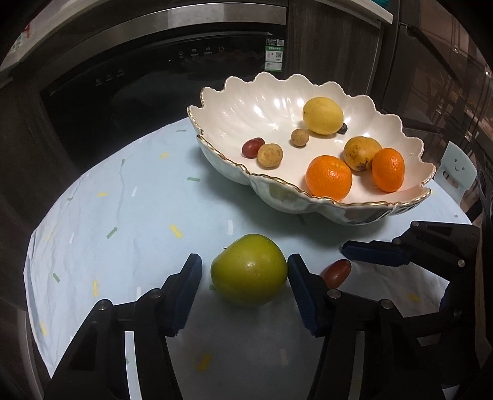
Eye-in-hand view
camera range to the green apple = 0.098 metres
width (the green apple) = 0.044 metres
depth of the bowl = 0.256 metres
the red date located at <250, 147> z distance from camera = 0.195 metres
